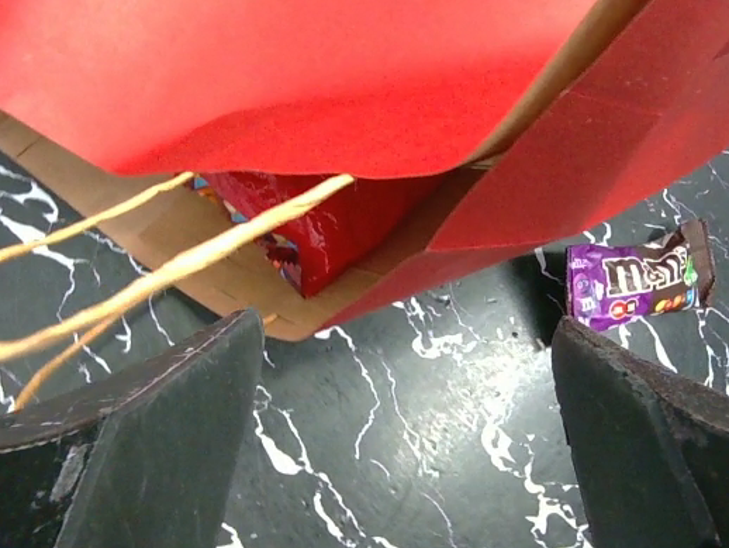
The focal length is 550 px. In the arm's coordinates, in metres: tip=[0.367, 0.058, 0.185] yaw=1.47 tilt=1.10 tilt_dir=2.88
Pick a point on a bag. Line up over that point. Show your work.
Bag: pixel (558, 65)
Going straight down, the gripper lands at: (320, 352)
Gap right in the image ~ 0.019 m
Gap up in the image ~ 0.053 m
Image right, in the arm's axes = (cos(yaw), sin(yaw)) = (cos(1.47), sin(1.47)) = (0.101, 0.995)
Image up, in the arm's axes = (-sin(yaw), cos(yaw)) = (-0.995, 0.101)
Move = gap right * image right + gap up * image up = 0.019 * (0.101, 0.995) + 0.053 * (-0.995, 0.101) = (-0.051, 0.024) m
Goal = tip + move = (0.367, 0.058) + (-0.051, 0.024) = (0.316, 0.082) m
Distance to move = sqrt((-0.051)**2 + 0.024**2) = 0.056 m
Already lined up (within 0.02 m)? 0.056 >= 0.02, so no
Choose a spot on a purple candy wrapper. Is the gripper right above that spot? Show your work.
Purple candy wrapper: pixel (617, 285)
Going straight down, the gripper lands at: (320, 352)
Gap right in the image ~ 0.173 m
Gap up in the image ~ 0.042 m
Image right, in the arm's axes = (cos(yaw), sin(yaw)) = (cos(1.47), sin(1.47)) = (0.101, 0.995)
Image up, in the arm's axes = (-sin(yaw), cos(yaw)) = (-0.995, 0.101)
Move = gap right * image right + gap up * image up = 0.173 * (0.101, 0.995) + 0.042 * (-0.995, 0.101) = (-0.024, 0.176) m
Goal = tip + move = (0.367, 0.058) + (-0.024, 0.176) = (0.343, 0.234) m
Distance to move = sqrt((-0.024)**2 + 0.176**2) = 0.178 m
Lined up (within 0.02 m)? 0.178 >= 0.02, so no
